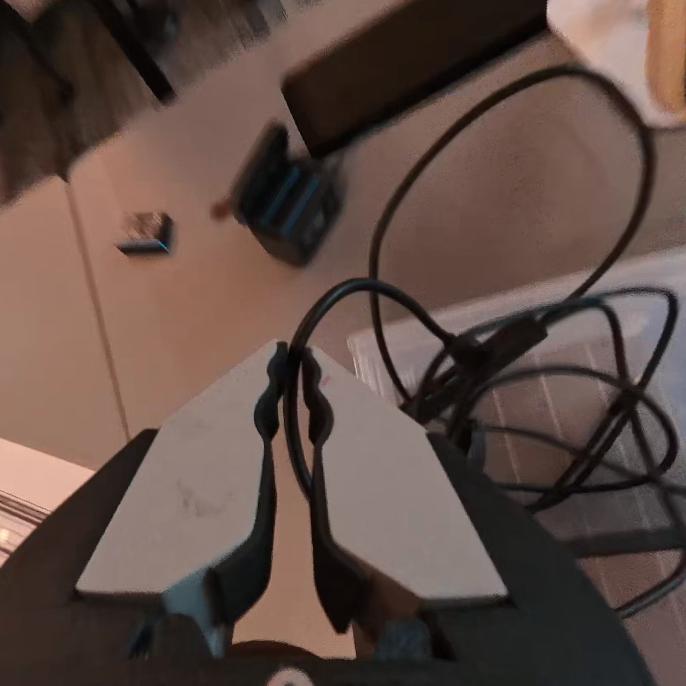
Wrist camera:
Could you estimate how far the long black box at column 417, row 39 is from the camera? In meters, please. 0.460
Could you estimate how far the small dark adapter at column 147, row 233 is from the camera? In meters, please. 0.455
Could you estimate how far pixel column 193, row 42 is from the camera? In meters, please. 1.652
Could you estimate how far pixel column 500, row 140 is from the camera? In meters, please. 0.411
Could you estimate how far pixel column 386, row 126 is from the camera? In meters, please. 0.442
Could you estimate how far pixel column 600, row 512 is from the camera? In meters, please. 0.312
